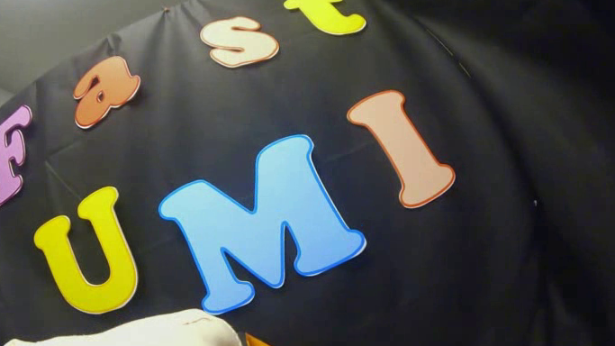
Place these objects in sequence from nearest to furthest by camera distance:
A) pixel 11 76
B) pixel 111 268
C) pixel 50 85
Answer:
pixel 111 268 < pixel 50 85 < pixel 11 76

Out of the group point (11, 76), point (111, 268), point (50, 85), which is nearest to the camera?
point (111, 268)

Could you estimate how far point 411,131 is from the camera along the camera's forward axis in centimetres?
63.6

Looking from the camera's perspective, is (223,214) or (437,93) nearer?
(223,214)

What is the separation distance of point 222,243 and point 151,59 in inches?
23.18

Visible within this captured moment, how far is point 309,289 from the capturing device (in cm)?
51.8

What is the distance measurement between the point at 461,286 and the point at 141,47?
1096 mm

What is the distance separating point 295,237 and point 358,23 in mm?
692

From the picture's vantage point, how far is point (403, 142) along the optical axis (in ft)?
2.05

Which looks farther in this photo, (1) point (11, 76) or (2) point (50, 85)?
(1) point (11, 76)

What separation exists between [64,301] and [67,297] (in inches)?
0.65

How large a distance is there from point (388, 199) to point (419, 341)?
37.8cm

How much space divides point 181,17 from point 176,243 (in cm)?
74.9

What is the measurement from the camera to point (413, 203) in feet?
1.94

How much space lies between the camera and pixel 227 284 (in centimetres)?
50.2

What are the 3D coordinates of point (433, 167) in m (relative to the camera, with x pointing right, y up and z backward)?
(0.293, 0.024, -0.618)

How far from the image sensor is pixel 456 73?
0.68m

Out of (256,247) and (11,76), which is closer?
(256,247)

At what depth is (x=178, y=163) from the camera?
22.28 inches

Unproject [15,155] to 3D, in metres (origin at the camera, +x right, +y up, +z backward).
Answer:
(-0.818, 0.104, -0.506)

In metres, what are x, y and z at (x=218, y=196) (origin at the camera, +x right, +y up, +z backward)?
(-0.177, -0.053, -0.552)

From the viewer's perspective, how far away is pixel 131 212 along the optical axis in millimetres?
525

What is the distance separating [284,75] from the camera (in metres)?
0.65
